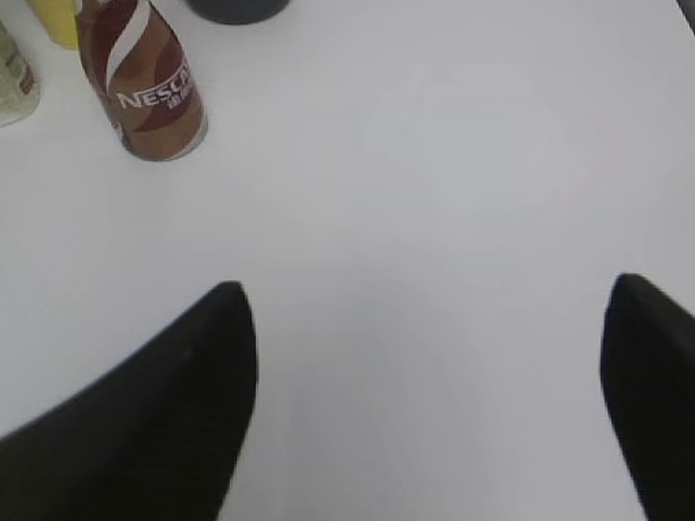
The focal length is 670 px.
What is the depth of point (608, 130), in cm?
46.4
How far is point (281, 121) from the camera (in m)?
0.46
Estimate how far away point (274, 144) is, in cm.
45.0
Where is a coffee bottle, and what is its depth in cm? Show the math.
Pixel: (134, 64)
Edge pixels: (79, 51), (157, 12)
Apparent span = √((157 - 79)² + (51 - 12)²) = 87 px
Physical span ≈ 4.7 cm
Distance from the camera = focal length · physical span / apparent span = 670 · 4.7 / 87 = 36.2 cm
